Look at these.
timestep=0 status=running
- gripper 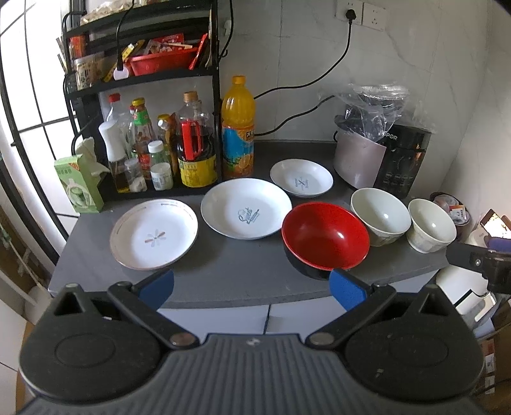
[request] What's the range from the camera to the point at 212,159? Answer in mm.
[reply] 579 mm
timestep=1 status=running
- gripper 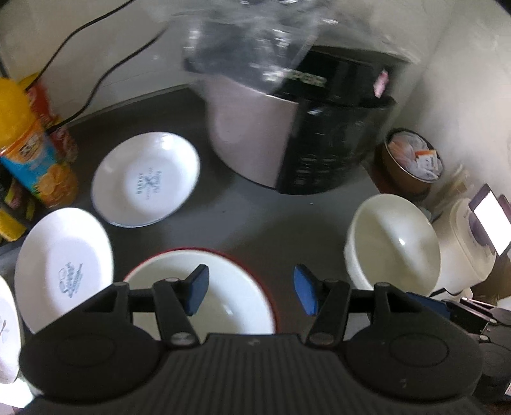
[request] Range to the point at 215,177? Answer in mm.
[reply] 379 mm
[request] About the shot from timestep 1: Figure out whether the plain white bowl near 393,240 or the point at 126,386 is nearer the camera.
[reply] the point at 126,386
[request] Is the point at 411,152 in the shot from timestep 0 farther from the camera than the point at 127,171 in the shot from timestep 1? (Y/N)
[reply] Y
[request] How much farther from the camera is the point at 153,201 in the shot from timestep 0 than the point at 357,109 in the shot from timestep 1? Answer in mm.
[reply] 352 mm
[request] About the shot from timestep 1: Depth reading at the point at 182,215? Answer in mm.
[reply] 342 mm
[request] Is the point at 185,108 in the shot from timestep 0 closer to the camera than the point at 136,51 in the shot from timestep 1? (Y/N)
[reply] N
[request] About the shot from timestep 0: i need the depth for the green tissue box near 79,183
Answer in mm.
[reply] 493 mm
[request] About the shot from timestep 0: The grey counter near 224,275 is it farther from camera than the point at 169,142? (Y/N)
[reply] N
